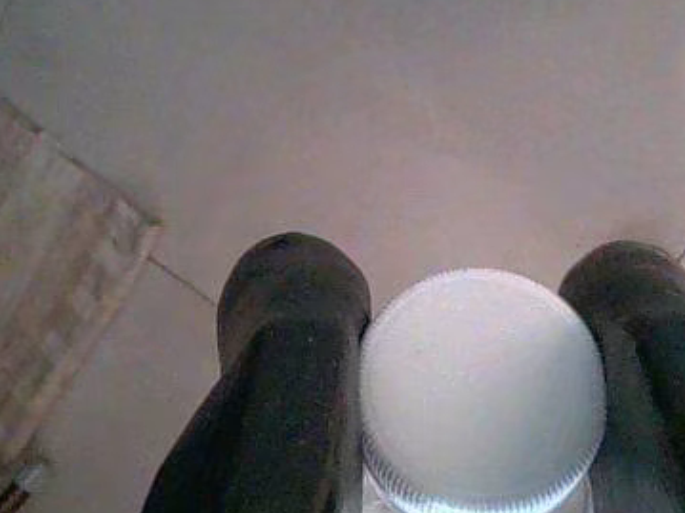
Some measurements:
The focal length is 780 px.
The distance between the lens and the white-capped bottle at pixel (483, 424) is 8.0 centimeters.
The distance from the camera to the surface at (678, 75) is 56.7 centimeters.
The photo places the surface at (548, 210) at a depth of 60.7 centimeters.
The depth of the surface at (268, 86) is 64.8 centimeters.
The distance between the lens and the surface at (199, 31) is 65.6 centimeters.
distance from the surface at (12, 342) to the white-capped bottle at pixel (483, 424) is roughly 74.7 centimeters
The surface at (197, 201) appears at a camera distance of 68.2 centimeters.
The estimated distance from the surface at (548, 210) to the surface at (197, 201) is 29.9 centimeters.
